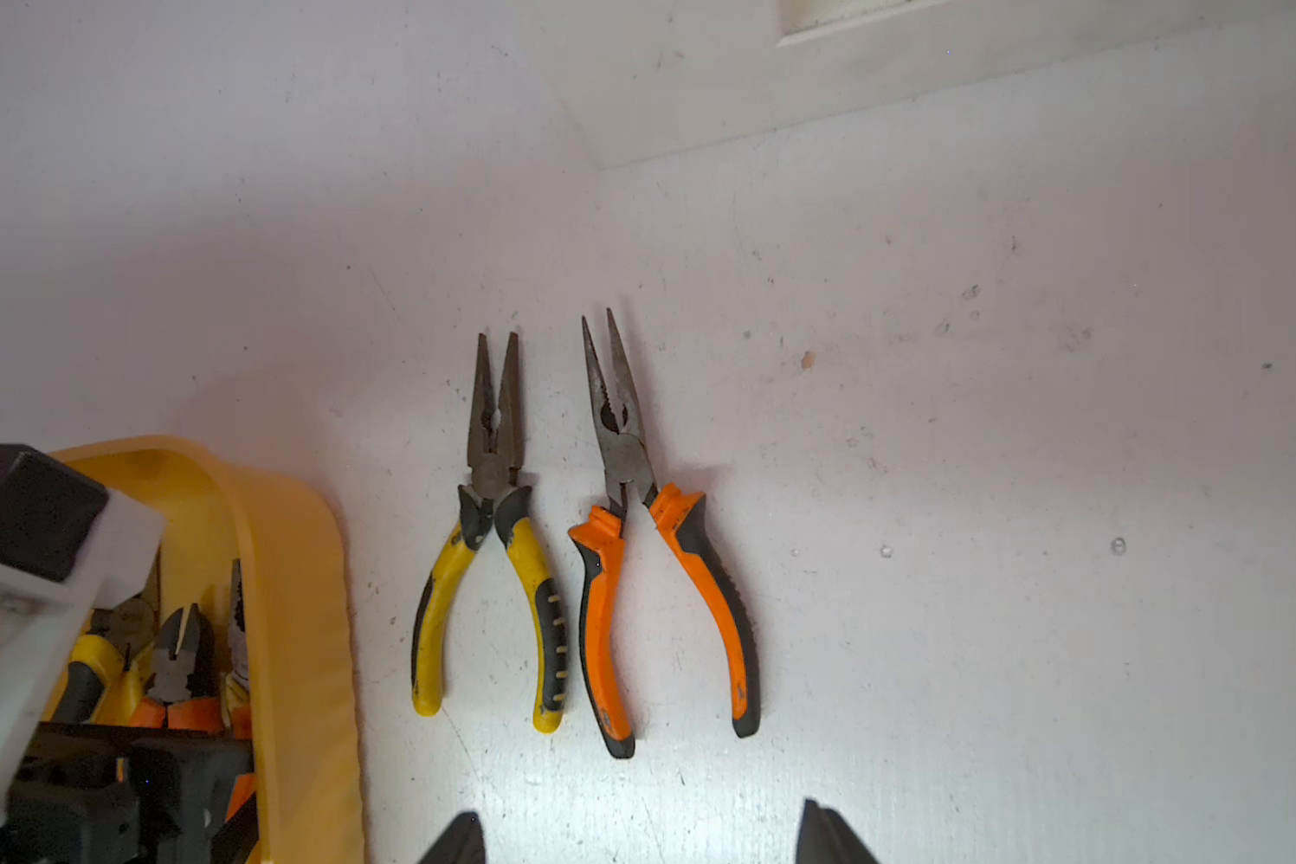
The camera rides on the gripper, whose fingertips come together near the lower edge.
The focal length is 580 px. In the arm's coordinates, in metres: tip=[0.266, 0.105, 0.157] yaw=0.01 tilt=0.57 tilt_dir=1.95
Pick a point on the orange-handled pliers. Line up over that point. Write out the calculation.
Orange-handled pliers: pixel (629, 478)
Going straight down, the gripper lands at: (738, 675)
Offset right in the picture ≈ -0.043 m
Offset up in the picture ≈ 0.072 m
Picture right, in the arm's axes = (cos(yaw), sin(yaw)) = (cos(0.01), sin(0.01)) = (1.000, 0.010)
Picture up, in the arm's axes = (-sin(yaw), cos(yaw)) = (-0.010, 1.000)
Move = offset right · picture right + offset up · picture up = -0.043 · (1.000, 0.010) + 0.072 · (-0.010, 1.000) = (-0.044, 0.072) m
New position = tip + move = (0.266, 0.105) + (-0.044, 0.072) = (0.222, 0.177) m
Length of the move = √((-0.044)² + 0.072²) = 0.084 m
Lined up already (within 0.02 m)? 0.084 ≥ 0.02, so no
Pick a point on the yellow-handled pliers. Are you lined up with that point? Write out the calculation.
Yellow-handled pliers: pixel (491, 503)
Going straight down, the gripper lands at: (738, 675)
Offset right in the picture ≈ -0.109 m
Offset up in the picture ≈ 0.064 m
Picture right, in the arm's axes = (cos(yaw), sin(yaw)) = (cos(0.01), sin(0.01)) = (1.000, 0.010)
Picture up, in the arm's axes = (-sin(yaw), cos(yaw)) = (-0.010, 1.000)
Move = offset right · picture right + offset up · picture up = -0.109 · (1.000, 0.010) + 0.064 · (-0.010, 1.000) = (-0.110, 0.063) m
New position = tip + move = (0.266, 0.105) + (-0.110, 0.063) = (0.156, 0.168) m
Length of the move = √((-0.110)² + 0.063²) = 0.127 m
Lined up (within 0.02 m)? 0.127 ≥ 0.02, so no
